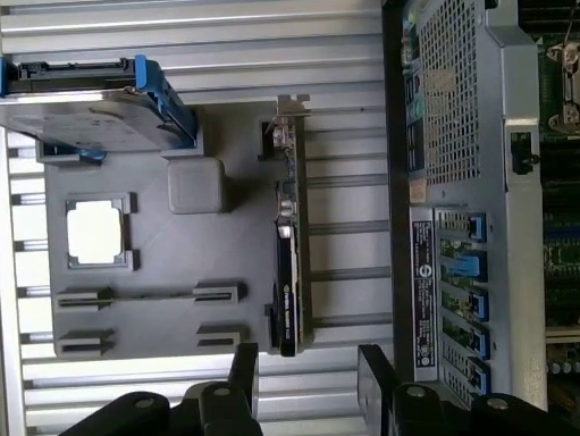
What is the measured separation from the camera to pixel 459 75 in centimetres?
25.6

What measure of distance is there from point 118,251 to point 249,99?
0.534ft

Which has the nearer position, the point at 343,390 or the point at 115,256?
the point at 115,256

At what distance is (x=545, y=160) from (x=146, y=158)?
0.320 meters

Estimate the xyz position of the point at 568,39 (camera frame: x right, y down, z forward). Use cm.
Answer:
(22.0, -14.2, 35.9)

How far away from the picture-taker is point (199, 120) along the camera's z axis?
0.329 m

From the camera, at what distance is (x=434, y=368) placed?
0.362 meters

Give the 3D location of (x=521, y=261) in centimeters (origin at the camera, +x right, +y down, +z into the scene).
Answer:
(10.8, 2.0, 21.0)

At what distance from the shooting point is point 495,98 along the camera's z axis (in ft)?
0.706

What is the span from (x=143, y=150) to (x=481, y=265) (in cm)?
26.3

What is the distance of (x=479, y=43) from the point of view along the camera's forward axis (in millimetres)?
228

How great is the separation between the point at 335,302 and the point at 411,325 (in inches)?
2.51

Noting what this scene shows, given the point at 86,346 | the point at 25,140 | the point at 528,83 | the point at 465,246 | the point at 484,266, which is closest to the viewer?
the point at 528,83

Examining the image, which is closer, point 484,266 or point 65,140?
point 484,266

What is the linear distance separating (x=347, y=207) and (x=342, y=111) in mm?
80

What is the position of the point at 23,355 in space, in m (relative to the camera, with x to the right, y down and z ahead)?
(-0.227, 0.117, 0.372)

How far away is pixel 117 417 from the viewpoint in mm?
95

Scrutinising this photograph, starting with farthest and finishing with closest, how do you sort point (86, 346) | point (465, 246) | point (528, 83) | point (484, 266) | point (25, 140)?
1. point (25, 140)
2. point (86, 346)
3. point (465, 246)
4. point (484, 266)
5. point (528, 83)

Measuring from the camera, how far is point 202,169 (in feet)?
0.758

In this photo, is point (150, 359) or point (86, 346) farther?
point (150, 359)

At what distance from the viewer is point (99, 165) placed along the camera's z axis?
361 millimetres

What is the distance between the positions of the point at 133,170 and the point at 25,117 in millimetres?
121

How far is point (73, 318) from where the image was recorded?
0.365 m
